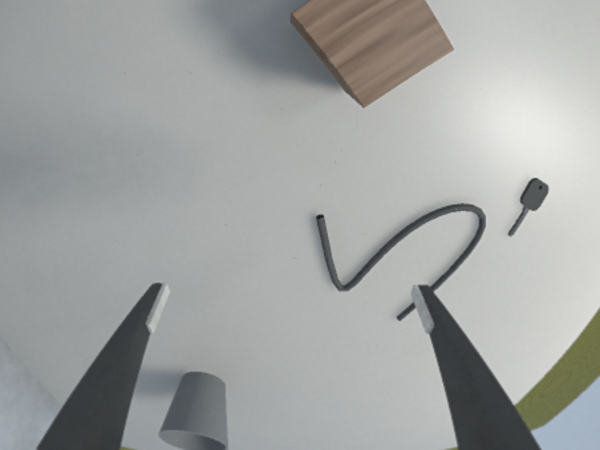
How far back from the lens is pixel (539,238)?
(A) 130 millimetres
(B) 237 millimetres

(B)

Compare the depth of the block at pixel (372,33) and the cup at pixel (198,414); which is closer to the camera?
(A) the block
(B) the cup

(A)

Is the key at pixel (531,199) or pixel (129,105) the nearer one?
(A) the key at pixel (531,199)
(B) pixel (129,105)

(B)

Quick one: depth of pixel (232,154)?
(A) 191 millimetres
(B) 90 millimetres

(A)

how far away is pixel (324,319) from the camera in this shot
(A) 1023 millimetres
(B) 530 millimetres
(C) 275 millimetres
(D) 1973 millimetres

(C)

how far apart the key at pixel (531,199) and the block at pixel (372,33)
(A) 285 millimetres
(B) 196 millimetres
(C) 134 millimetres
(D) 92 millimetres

(B)

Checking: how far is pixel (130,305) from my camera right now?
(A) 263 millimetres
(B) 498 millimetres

(A)

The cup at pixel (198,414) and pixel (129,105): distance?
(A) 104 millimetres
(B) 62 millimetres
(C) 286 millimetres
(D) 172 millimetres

(C)

